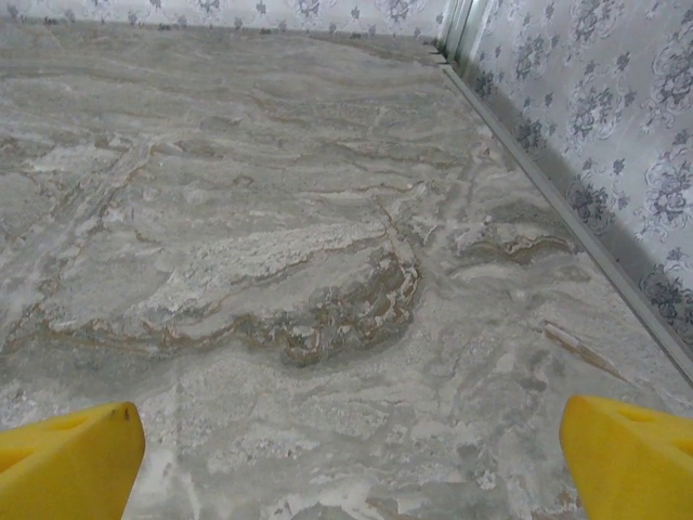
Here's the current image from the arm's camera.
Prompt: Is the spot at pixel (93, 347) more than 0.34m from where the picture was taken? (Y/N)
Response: N

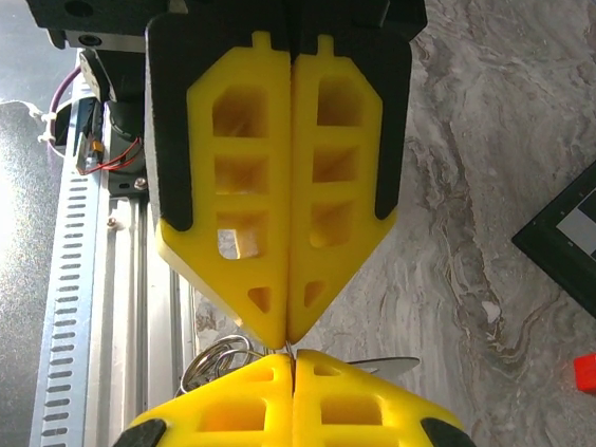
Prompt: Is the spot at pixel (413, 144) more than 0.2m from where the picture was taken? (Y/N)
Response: Y

